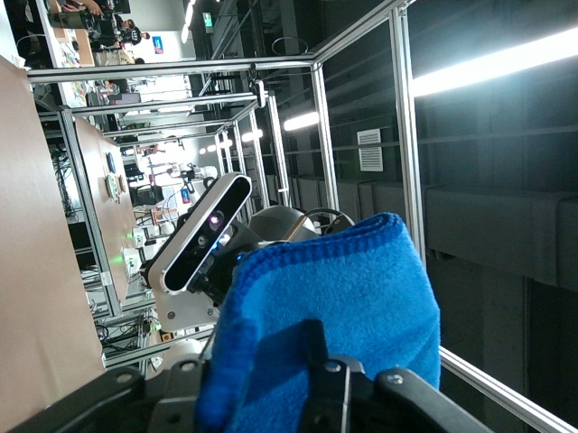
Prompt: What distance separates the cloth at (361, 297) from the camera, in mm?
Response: 140

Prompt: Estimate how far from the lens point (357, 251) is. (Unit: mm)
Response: 143

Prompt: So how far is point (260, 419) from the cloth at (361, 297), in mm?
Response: 58

